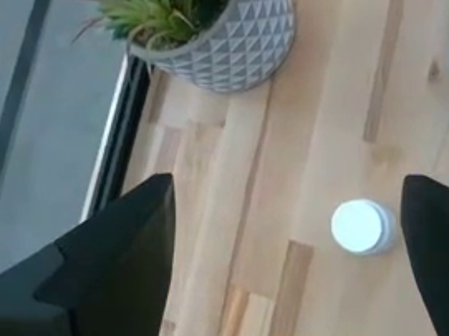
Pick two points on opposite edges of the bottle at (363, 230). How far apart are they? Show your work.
Real size ≈ 3.9 cm
Edges: (363, 199), (363, 255)
Size in the image = 255 - 199 = 56 px
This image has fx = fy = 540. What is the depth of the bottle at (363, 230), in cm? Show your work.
Depth = focal length · real size / size in the image = 540 · 3.9 / 56 = 37.6 cm
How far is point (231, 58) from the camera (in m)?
0.445
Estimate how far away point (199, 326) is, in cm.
48.5
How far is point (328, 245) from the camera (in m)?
0.455
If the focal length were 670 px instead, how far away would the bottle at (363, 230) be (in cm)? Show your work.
Depth = focal length · real size / size in the image = 670 · 3.9 / 56 = 46.7 cm
